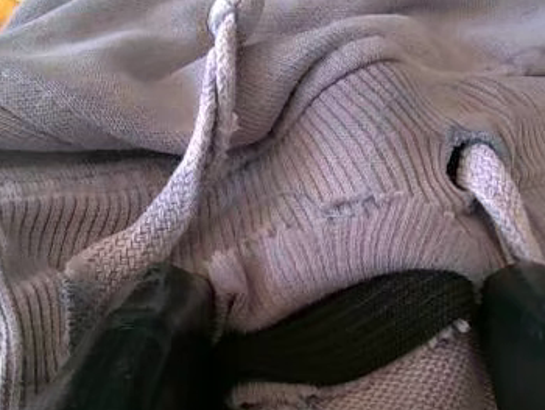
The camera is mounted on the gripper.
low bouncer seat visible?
No
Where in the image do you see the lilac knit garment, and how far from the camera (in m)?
column 343, row 116, 0.10 m
